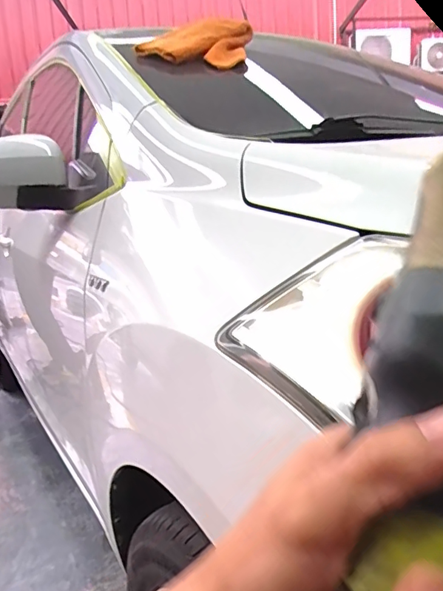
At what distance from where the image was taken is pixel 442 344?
0.18 m

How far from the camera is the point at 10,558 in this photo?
1.48m

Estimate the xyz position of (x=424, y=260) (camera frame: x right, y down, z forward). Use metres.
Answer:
(0.087, -0.015, 0.203)

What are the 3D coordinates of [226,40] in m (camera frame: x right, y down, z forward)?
(0.011, -0.522, 0.968)

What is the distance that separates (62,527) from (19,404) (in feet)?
3.54

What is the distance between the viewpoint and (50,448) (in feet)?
6.27

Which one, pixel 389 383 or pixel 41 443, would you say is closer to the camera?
pixel 389 383

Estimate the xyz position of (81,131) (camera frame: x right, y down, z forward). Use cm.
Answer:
(-32.1, -37.4, 108.1)

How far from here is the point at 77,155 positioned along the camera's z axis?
1.07m

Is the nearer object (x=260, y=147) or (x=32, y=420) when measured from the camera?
(x=260, y=147)

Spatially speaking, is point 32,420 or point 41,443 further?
point 32,420

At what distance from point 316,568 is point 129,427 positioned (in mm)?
2076

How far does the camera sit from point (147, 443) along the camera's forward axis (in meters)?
2.14

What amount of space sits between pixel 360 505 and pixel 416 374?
0.176 ft

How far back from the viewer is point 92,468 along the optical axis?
7.098ft

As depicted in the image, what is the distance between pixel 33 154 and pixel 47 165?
0.175 feet

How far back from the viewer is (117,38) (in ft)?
4.03

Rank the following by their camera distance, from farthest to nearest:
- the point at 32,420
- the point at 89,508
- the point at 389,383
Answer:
the point at 32,420 → the point at 89,508 → the point at 389,383

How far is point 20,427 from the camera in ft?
7.21

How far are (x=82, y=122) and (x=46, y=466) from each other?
4.571 feet

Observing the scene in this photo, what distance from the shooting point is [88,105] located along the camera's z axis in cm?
108.5

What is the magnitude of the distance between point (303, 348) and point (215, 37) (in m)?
0.79

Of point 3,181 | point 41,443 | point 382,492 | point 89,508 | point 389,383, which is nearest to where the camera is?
point 382,492
